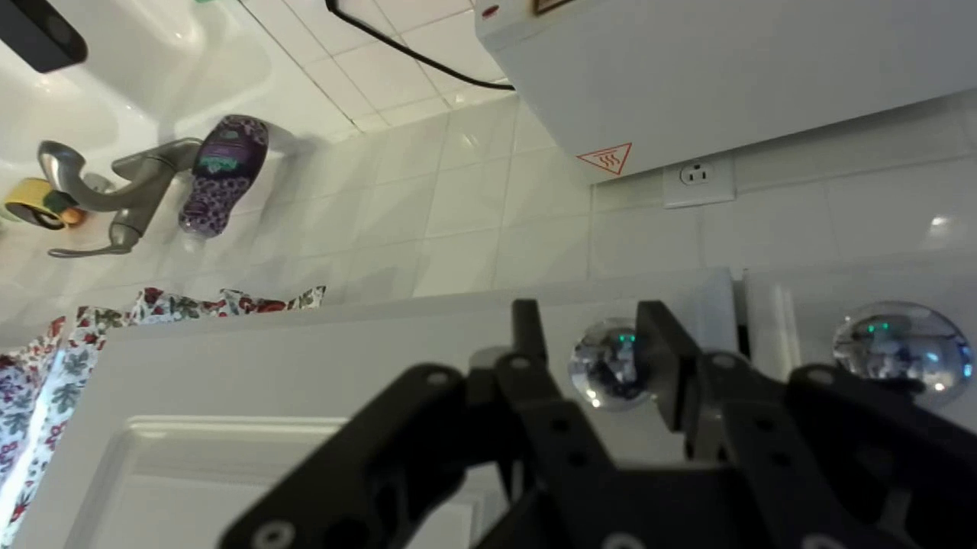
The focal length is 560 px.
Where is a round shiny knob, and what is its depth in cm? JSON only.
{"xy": [608, 380], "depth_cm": 18.8}
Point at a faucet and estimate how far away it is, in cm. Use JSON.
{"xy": [150, 166], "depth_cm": 103.5}
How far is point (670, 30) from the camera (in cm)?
44.2
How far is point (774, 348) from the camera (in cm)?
18.8
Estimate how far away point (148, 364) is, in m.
0.326
